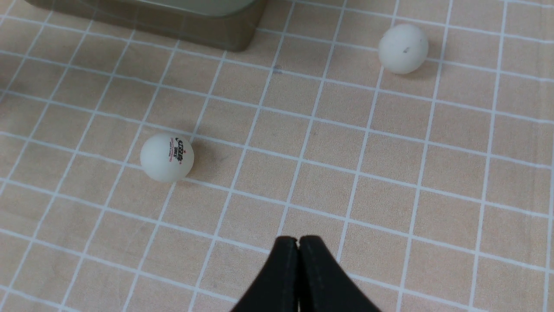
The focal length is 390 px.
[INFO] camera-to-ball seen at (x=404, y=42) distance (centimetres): 31
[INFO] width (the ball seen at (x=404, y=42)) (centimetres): 4
